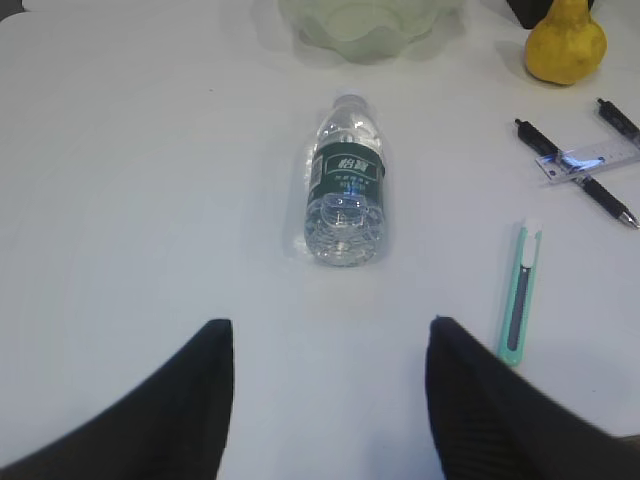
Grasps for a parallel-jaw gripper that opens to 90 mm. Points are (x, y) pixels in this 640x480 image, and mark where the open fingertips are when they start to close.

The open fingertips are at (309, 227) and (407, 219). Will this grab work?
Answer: No

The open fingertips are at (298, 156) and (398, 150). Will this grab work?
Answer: Yes

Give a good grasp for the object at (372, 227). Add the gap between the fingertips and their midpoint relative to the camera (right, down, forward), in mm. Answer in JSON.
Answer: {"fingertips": [[304, 158], [396, 162]], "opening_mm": 80, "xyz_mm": [26, -55, 425]}

